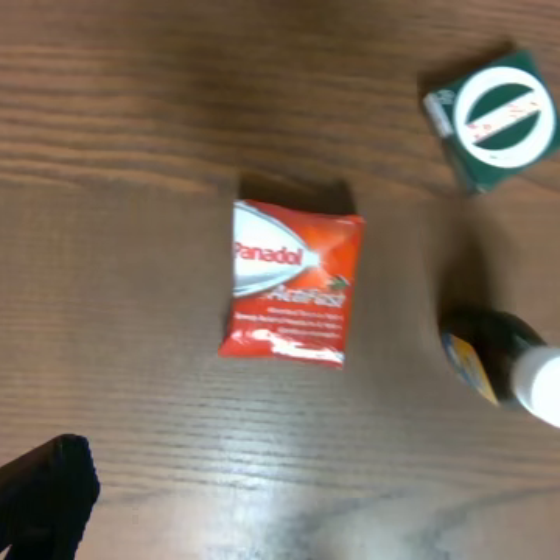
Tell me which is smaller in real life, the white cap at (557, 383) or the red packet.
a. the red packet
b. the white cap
b
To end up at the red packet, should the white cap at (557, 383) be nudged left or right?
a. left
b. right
a
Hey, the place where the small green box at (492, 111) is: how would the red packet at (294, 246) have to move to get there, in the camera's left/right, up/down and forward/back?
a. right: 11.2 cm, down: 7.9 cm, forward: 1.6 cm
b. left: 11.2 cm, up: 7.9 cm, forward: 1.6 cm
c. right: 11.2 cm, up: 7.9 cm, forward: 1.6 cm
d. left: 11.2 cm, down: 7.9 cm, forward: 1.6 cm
c
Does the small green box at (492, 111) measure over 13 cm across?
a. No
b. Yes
a
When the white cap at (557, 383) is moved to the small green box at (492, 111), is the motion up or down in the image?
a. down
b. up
b
